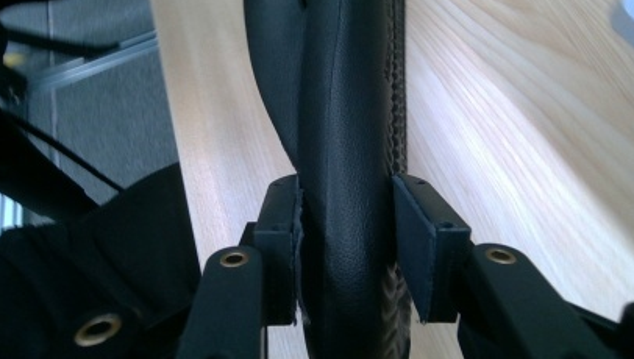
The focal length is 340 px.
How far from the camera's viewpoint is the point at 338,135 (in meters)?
0.093

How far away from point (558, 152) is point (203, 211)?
0.671 feet

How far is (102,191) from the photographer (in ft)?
3.191

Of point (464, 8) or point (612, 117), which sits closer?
point (612, 117)

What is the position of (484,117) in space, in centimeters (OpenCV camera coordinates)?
(10.0, -3.7, 20.1)

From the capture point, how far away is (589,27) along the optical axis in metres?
0.216

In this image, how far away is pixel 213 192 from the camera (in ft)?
0.675

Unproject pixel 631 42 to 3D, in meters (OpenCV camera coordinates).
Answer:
(0.192, -0.083, 0.206)

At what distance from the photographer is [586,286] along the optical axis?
15.9cm

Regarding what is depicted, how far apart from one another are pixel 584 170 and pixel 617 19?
0.367 feet

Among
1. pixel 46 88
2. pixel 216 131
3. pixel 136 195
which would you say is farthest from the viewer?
pixel 46 88

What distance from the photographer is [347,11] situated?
0.098 metres

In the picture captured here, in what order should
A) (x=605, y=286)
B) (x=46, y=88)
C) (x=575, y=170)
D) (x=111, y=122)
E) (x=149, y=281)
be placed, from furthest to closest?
(x=46, y=88), (x=111, y=122), (x=149, y=281), (x=575, y=170), (x=605, y=286)

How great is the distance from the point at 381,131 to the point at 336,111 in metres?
0.015

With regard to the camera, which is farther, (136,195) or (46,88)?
(46,88)

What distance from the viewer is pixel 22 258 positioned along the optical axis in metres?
0.288

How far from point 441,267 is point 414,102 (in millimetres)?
157

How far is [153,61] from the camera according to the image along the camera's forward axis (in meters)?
1.165

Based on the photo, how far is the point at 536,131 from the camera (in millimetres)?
193

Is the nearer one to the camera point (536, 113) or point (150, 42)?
point (536, 113)

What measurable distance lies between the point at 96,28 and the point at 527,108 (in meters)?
1.589

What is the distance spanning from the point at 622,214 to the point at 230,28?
27.3cm

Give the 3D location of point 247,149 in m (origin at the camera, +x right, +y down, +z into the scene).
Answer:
(-0.044, -0.019, 0.215)
